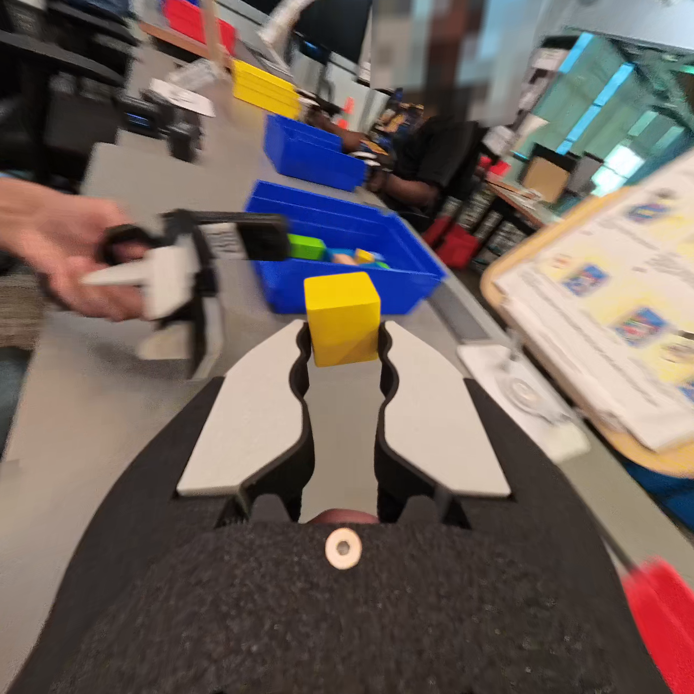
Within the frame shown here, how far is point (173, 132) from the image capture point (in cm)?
63.6

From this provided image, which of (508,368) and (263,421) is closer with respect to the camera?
(263,421)

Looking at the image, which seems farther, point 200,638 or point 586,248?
point 586,248

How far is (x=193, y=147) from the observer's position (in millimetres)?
679

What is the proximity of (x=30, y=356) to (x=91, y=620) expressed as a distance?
1.461 ft

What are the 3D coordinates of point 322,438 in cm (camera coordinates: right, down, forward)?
(-2.7, 10.2, 32.4)

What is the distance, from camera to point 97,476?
0.750ft

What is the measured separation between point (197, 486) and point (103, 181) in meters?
0.632

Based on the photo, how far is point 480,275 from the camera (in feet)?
9.458

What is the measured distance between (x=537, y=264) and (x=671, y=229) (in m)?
0.140

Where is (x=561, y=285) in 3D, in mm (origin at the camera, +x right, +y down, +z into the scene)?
(300, -87, 408)

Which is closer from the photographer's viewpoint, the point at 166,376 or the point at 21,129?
the point at 166,376

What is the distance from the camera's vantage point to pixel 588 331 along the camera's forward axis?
1.221ft

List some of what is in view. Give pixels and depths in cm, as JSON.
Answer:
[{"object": "yellow cube", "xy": [341, 317], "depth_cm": 11.7}, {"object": "table", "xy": [112, 394], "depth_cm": 27.2}, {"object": "blue bin", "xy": [398, 284], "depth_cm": 45.9}]

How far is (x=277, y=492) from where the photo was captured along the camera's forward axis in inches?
2.73

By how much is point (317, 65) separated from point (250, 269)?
3.985 metres

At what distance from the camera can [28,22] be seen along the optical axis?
2734 millimetres

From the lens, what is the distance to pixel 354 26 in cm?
285.9
